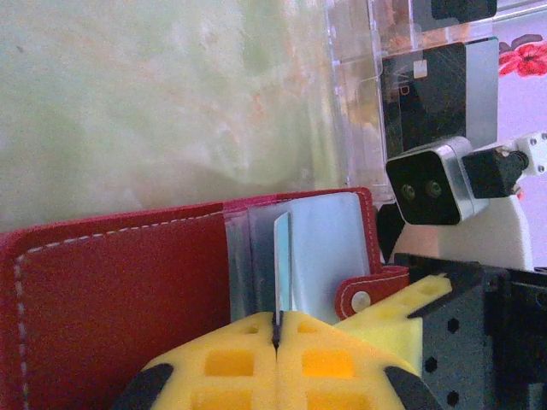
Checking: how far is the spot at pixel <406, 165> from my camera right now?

Close to 17.5 centimetres.

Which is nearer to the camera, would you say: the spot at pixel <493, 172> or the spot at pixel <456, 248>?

The spot at pixel <493, 172>, it seems.

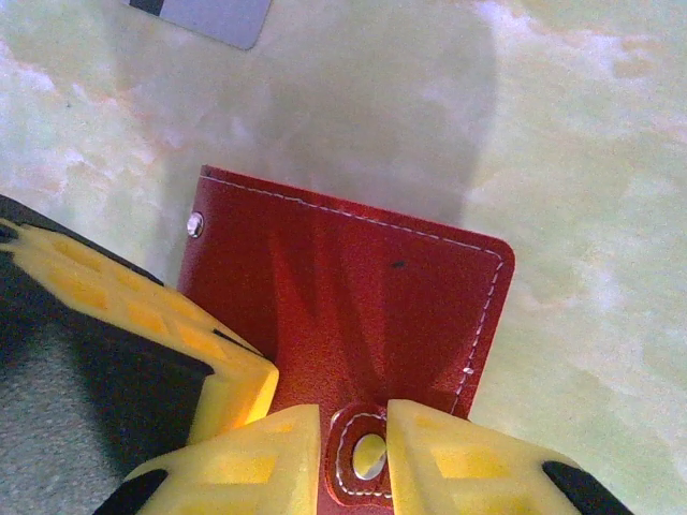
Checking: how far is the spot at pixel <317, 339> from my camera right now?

Close to 10.2 centimetres.

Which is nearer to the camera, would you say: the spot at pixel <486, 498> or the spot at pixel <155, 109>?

The spot at pixel <486, 498>, it seems.

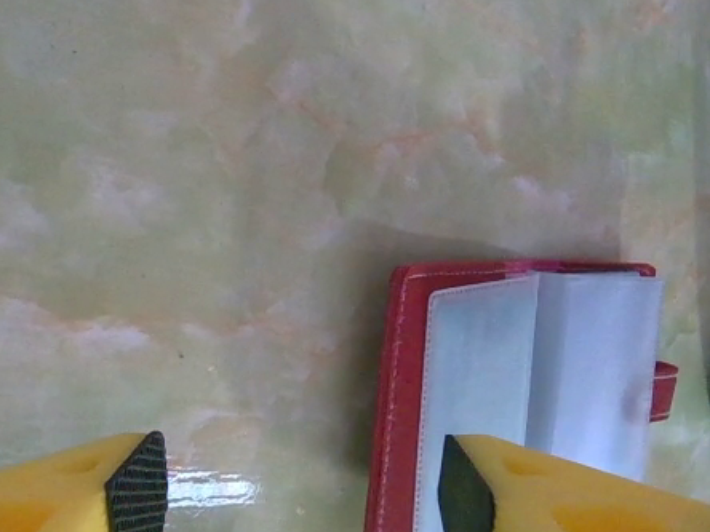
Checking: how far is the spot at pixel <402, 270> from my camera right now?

Close to 17.3 centimetres.

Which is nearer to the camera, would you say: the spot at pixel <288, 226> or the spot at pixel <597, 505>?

The spot at pixel <597, 505>, it seems.

